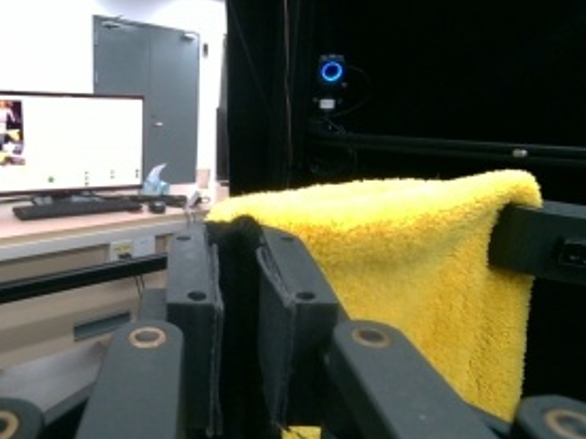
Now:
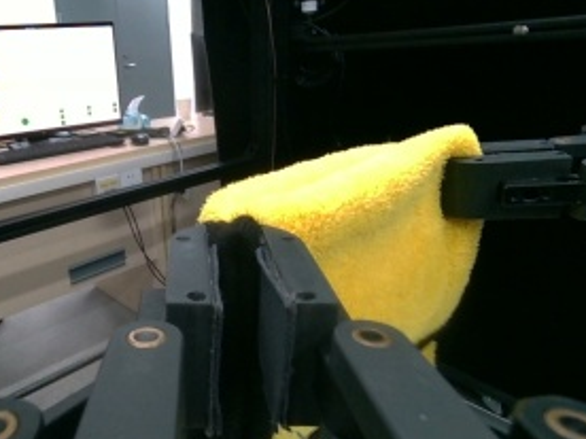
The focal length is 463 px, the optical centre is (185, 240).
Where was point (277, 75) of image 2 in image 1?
[292, 163]
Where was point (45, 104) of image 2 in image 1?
[72, 166]
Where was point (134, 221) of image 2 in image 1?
[142, 285]
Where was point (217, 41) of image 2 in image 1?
[238, 127]
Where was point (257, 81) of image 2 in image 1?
[273, 166]
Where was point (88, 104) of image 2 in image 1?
[111, 169]
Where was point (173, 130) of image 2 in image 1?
[189, 200]
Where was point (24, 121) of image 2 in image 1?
[50, 179]
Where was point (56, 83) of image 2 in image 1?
[84, 147]
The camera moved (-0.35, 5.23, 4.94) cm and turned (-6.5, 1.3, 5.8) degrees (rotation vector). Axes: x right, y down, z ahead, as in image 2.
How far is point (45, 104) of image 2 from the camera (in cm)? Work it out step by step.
Same point in image 1: (72, 166)
Lens distortion: small
Without the rotation = (72, 166) rotated by (6.5, -1.3, -5.8) degrees = (48, 123)
Disparity in y = 123 - 104 = 19 px
Pixels from centre = 123 - 240 = -117 px
Depth = (focal length · move down - pixels from centre · move ahead) / disparity = (463 · 5.23 - (-117) · 4.94) / 19 = (2421.49 - (-577.98)) / 19 = 2999.47 / 19 = 157.9 cm
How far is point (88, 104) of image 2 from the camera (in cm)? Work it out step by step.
Same point in image 1: (111, 169)
Lens distortion: small
Without the rotation = (111, 169) rotated by (6.5, -1.3, -5.8) degrees = (89, 122)
Disparity in y = 122 - 104 = 18 px
Pixels from centre = 122 - 240 = -118 px
Depth = (focal length · move down - pixels from centre · move ahead) / disparity = (463 · 5.23 - (-118) · 4.94) / 18 = (2421.49 - (-582.92)) / 18 = 3004.41 / 18 = 166.9 cm
